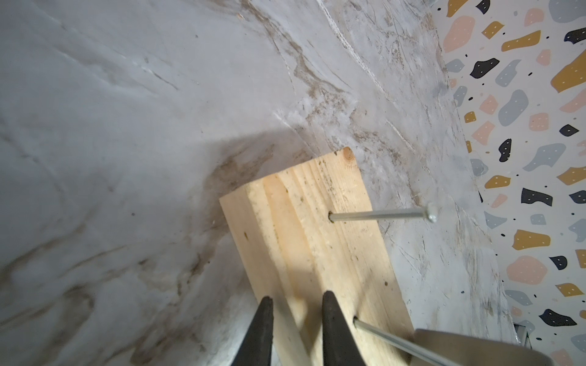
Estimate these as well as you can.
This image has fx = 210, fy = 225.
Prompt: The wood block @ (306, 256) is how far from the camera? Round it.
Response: ~0.09 m.

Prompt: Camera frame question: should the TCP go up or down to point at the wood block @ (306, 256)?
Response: Up.

